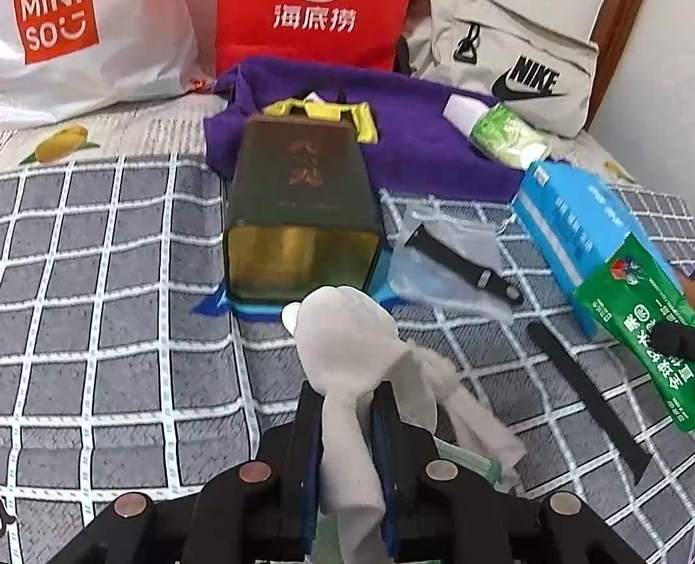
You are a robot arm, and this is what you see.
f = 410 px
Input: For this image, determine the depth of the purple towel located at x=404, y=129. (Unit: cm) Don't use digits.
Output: Forty-one centimetres
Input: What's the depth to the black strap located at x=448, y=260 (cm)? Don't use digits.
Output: Twenty-eight centimetres
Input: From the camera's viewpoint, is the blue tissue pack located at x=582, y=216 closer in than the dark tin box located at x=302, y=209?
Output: No
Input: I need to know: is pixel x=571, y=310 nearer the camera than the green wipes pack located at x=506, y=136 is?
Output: Yes
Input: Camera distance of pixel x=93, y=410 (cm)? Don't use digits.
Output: Sixteen centimetres
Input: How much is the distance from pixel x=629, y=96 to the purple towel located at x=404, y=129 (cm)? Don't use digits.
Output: Fifty-nine centimetres
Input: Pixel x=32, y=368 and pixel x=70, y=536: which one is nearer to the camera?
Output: Pixel x=70, y=536
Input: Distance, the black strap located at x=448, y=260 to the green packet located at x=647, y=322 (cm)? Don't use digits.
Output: Fourteen centimetres
